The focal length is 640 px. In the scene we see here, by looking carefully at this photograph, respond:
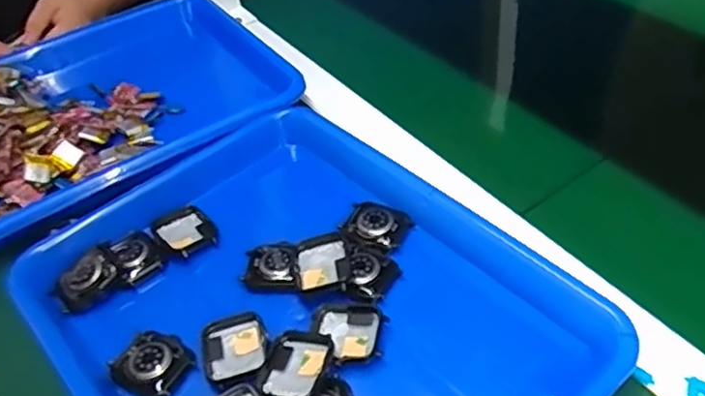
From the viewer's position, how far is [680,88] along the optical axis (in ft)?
3.356

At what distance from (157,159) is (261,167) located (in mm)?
79

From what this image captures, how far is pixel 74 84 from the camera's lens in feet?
2.160

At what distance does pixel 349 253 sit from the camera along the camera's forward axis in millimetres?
424

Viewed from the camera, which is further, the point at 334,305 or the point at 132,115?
the point at 132,115

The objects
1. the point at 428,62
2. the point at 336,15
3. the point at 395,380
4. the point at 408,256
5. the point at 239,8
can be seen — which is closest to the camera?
the point at 395,380

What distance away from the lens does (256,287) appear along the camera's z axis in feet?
1.400

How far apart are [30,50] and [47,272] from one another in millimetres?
307

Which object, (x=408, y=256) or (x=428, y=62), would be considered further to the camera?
(x=428, y=62)

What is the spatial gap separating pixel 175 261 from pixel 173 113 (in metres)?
0.174

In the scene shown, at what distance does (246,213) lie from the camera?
19.81 inches

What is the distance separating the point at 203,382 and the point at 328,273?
100mm

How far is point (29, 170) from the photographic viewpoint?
50.2 cm

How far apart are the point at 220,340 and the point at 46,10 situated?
2.001ft

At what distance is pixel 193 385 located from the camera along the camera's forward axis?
38.2cm

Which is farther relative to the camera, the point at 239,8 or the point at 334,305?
the point at 239,8

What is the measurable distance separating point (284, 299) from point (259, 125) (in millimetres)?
160

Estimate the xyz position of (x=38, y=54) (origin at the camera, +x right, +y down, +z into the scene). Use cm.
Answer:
(-30.8, -14.1, 64.6)

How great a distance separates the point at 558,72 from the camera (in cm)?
105.0

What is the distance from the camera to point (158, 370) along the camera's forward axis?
384mm

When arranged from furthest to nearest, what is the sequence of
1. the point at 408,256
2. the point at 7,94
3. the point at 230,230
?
the point at 7,94 → the point at 230,230 → the point at 408,256

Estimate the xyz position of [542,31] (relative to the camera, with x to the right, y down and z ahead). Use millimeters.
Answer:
(303, -266, 1010)

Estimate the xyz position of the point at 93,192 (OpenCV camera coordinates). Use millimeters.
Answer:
(-191, -4, 485)
